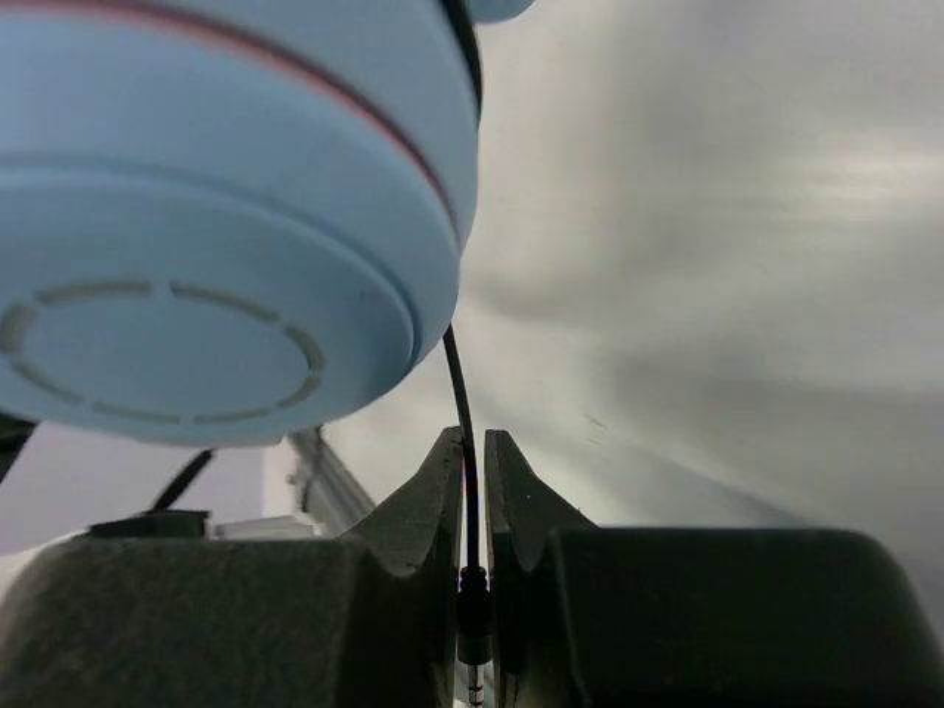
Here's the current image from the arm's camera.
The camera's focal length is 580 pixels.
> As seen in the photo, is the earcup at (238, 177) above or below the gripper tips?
Above.
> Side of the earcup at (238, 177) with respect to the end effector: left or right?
Left.
